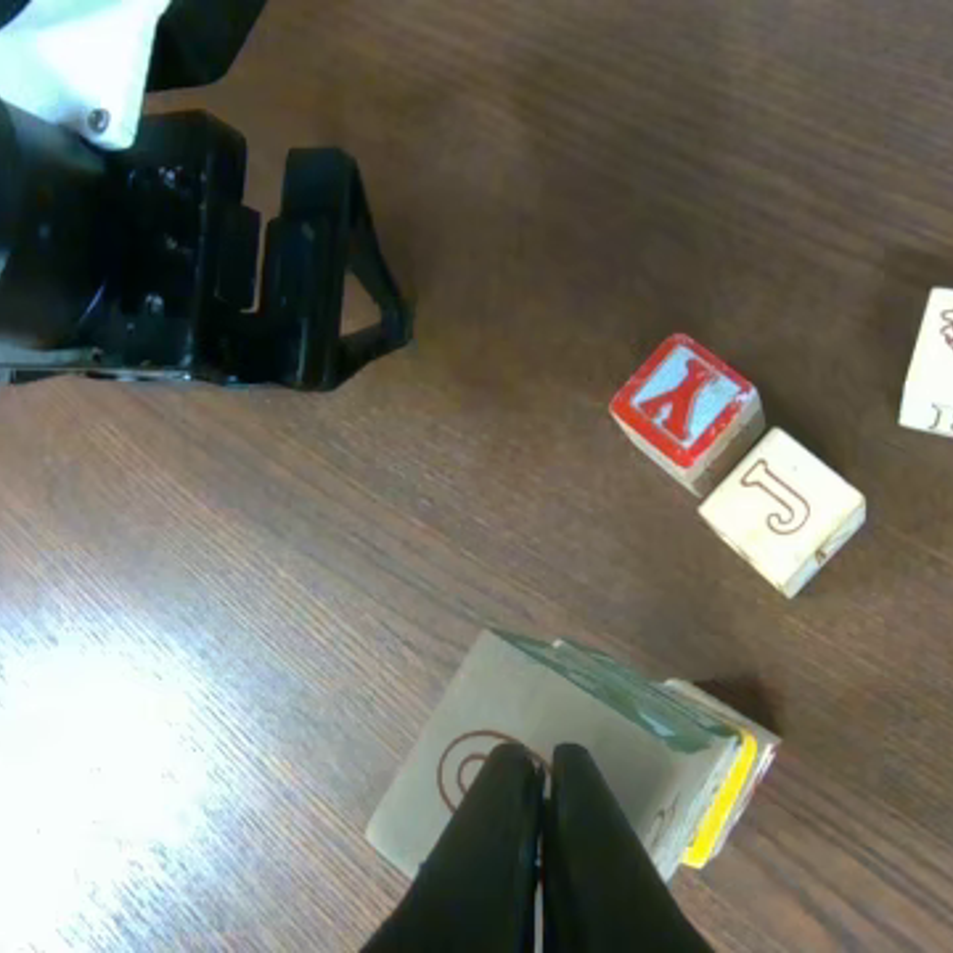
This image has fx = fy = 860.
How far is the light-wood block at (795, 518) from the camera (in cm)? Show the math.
True span ≈ 3.2 cm
Edge pixels: (739, 467), (833, 553)
Span in the image = √((833 - 739)² + (553 - 467)²) = 127 px
Distance from the camera = focal length · true span / span in the image = 860 · 3.2 / 127 = 21.7 cm
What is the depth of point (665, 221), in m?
0.287
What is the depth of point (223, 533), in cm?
31.0
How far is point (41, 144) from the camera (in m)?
0.196
